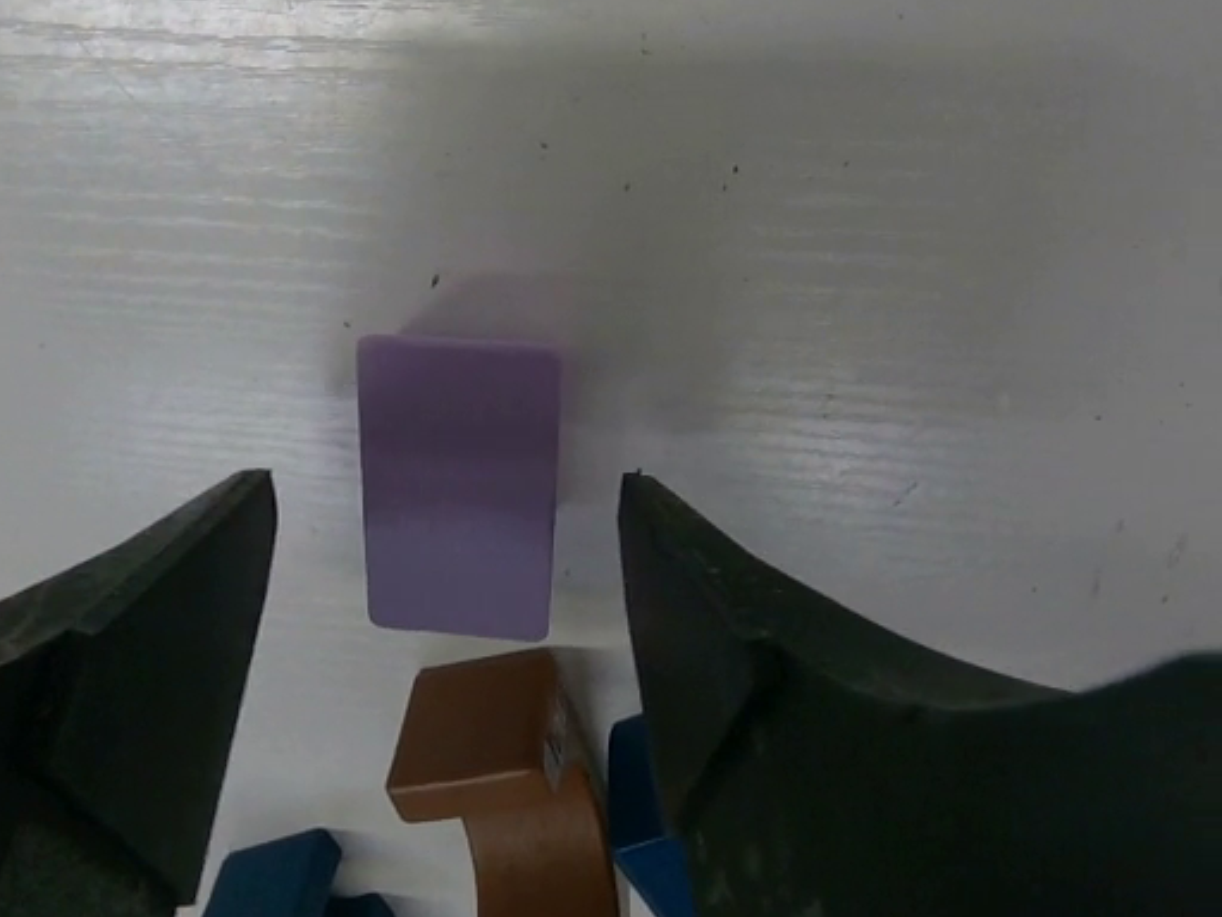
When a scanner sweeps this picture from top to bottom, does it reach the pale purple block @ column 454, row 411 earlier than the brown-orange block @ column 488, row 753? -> yes
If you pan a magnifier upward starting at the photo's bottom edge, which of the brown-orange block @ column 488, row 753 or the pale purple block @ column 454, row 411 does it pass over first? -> the brown-orange block
